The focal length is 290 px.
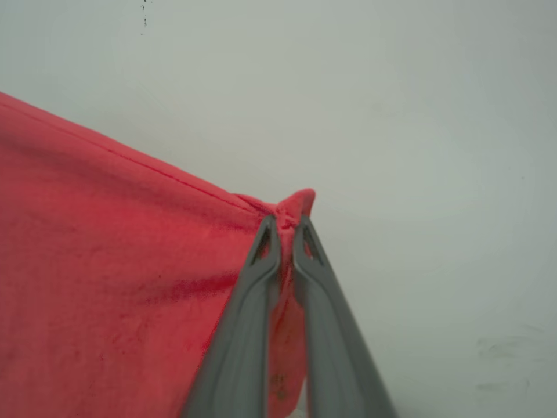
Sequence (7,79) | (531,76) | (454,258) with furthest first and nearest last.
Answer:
1. (7,79)
2. (454,258)
3. (531,76)

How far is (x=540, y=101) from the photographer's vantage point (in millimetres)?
323

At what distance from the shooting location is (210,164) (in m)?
0.456

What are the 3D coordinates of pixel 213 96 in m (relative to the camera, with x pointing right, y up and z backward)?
(-0.095, 0.167, -0.418)

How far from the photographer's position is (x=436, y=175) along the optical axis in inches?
14.96

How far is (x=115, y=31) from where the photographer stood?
42.1 cm

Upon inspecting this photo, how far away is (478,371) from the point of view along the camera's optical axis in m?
0.472

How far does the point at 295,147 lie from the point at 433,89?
19.2 cm

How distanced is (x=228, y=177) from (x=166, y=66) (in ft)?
0.613

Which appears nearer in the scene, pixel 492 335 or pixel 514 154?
pixel 514 154

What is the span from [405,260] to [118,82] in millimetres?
529

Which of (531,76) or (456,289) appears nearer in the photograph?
(531,76)

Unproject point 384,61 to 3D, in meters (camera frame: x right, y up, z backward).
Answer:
(0.134, 0.186, -0.352)

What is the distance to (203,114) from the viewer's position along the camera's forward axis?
43.1 cm

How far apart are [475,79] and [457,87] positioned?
0.021 m

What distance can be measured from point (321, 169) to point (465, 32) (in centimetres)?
23.7

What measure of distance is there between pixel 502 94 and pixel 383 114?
139 millimetres

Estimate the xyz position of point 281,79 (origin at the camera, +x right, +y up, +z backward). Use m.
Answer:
(0.004, 0.178, -0.388)

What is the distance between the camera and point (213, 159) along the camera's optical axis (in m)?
0.452

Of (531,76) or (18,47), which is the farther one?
(18,47)

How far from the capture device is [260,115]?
41.1 centimetres

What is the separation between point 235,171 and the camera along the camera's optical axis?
1.479 feet

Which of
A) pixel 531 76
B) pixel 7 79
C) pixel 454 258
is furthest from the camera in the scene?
pixel 7 79
